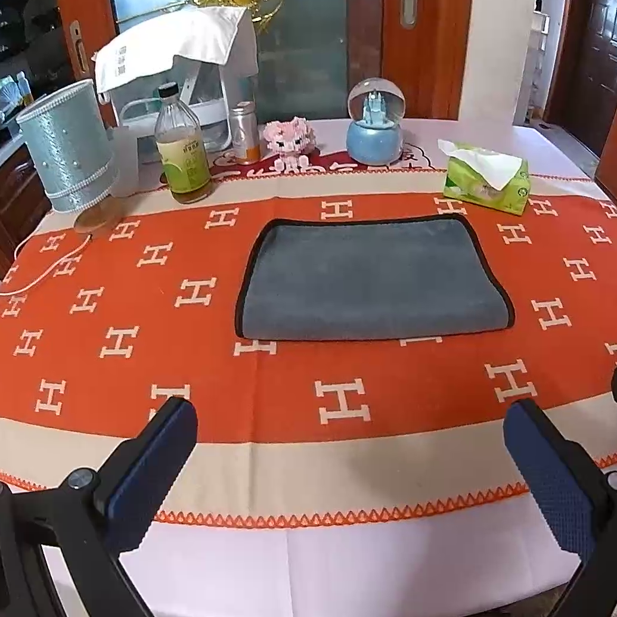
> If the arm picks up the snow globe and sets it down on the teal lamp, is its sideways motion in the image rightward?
no
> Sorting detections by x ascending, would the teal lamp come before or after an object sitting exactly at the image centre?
before
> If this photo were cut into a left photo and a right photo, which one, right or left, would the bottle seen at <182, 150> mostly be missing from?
right
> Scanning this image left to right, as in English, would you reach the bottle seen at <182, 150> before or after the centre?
before
